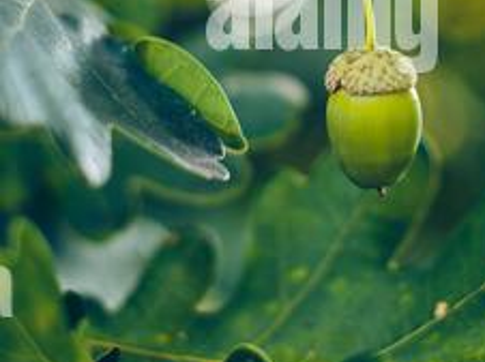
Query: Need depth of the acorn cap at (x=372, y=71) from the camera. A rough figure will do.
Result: 34 cm.
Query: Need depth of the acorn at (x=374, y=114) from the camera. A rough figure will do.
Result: 34 cm.
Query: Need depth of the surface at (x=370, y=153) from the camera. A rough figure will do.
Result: 34 cm.
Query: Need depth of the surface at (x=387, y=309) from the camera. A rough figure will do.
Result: 39 cm.
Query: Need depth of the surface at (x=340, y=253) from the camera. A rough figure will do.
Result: 40 cm.
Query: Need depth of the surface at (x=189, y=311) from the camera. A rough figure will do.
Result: 40 cm.
